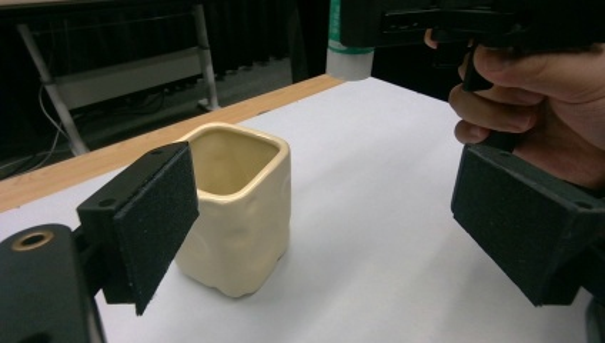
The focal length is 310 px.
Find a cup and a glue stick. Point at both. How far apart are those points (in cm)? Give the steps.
Cup: pixel (239, 207), depth ≈ 18.5 cm
Glue stick: pixel (350, 65), depth ≈ 16.4 cm
Gap across the image ≈ 10.0 cm
Depth gap = 18.5 - 16.4 = 2.1 cm
Straight-line distance = sqrt(gap across the image^2 + depth gap^2) = sqrt(10.0^2 + 2.1^2) = 10.2 cm
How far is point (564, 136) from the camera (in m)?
0.18
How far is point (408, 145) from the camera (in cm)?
43.5
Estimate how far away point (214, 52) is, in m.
2.28
